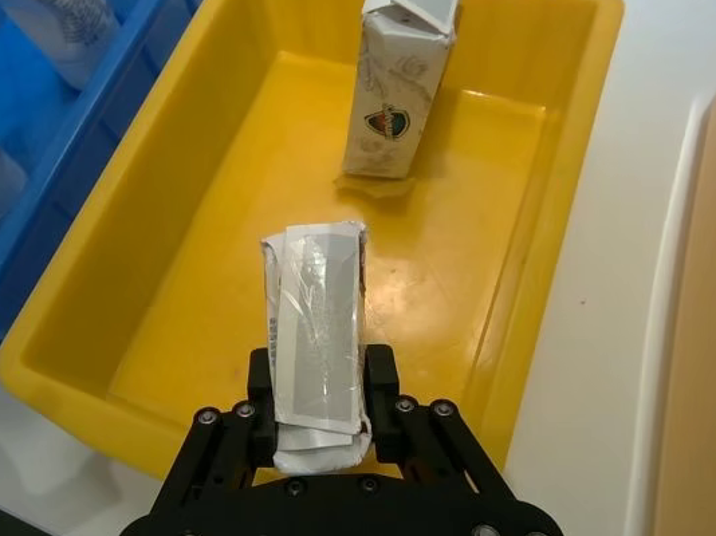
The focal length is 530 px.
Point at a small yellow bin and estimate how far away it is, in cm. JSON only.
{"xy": [205, 220], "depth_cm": 28.3}
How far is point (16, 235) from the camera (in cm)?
21.7
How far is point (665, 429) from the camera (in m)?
0.217
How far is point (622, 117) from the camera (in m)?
0.276
